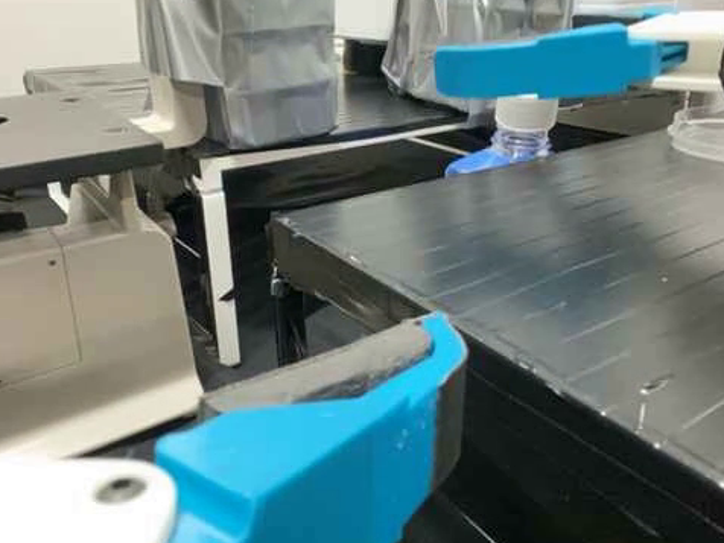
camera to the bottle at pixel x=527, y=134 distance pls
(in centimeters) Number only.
41.2
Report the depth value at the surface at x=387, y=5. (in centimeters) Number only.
60.5
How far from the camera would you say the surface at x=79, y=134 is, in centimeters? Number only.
35.4
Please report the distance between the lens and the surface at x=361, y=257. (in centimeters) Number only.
27.0
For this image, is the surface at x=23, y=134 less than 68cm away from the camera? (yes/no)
yes
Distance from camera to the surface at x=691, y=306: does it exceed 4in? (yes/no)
yes
